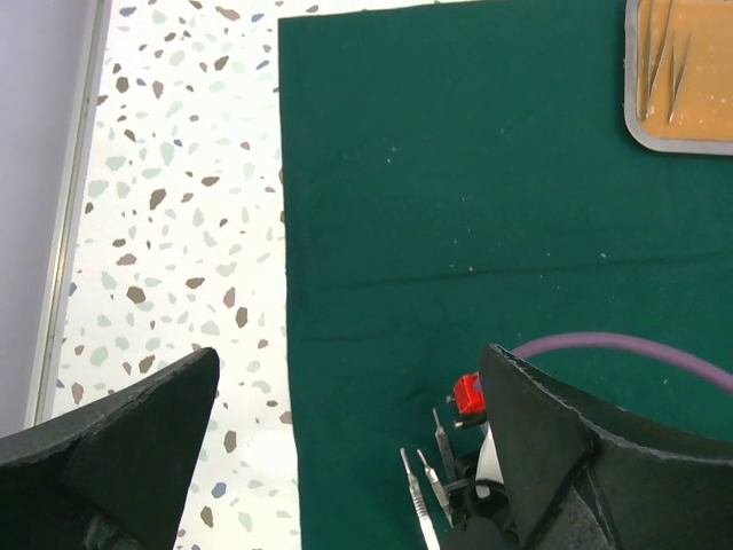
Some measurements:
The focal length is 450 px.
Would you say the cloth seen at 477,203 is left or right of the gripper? Right.
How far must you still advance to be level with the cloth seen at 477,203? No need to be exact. 27 cm.
